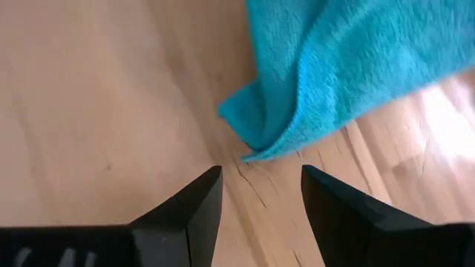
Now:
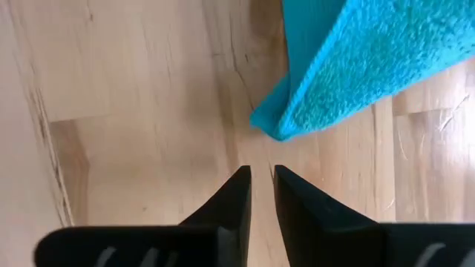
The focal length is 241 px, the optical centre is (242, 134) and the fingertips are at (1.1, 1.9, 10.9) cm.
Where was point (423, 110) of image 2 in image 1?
[400, 161]
